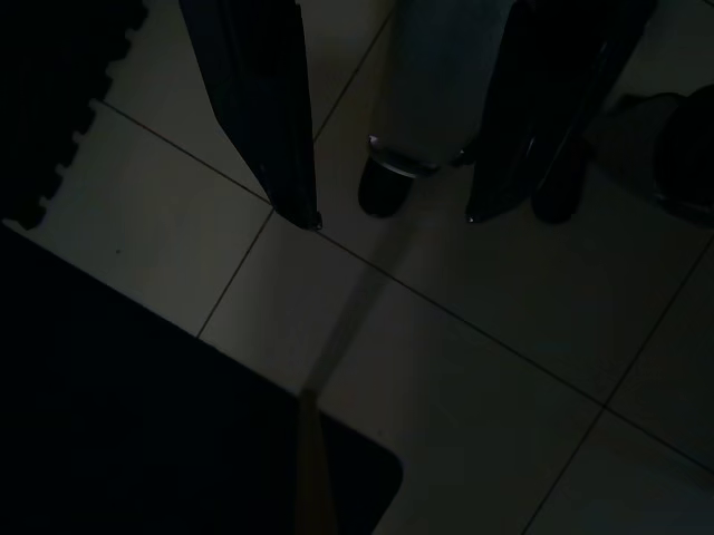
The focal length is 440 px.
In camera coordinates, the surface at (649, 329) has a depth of 669 millimetres.
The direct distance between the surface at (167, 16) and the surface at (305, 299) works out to 460 millimetres.
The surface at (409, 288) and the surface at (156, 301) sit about 386 millimetres from each other.
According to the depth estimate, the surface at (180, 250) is 663 millimetres from the camera.
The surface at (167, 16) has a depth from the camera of 635 millimetres.
